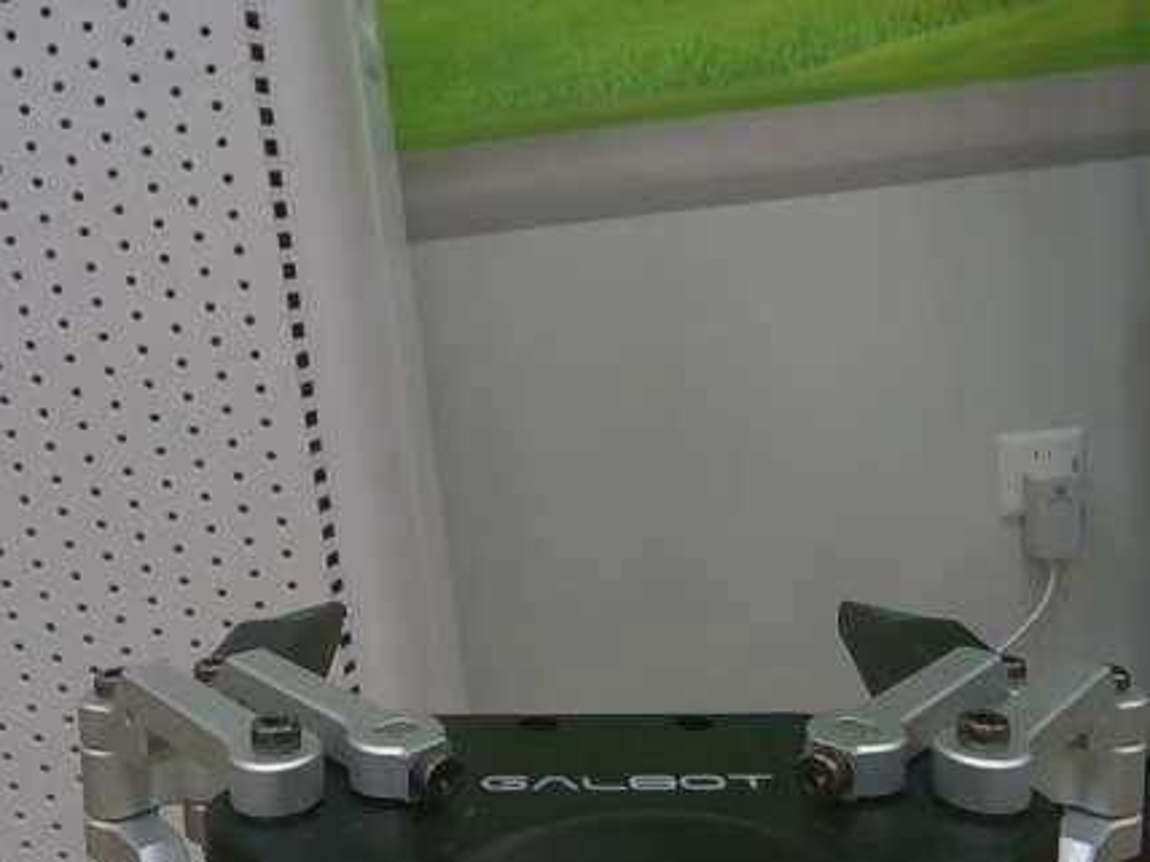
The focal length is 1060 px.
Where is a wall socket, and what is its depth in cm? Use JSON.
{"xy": [1051, 452], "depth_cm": 104.3}
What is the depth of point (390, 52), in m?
0.981
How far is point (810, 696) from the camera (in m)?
1.101
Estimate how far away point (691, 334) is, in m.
1.032
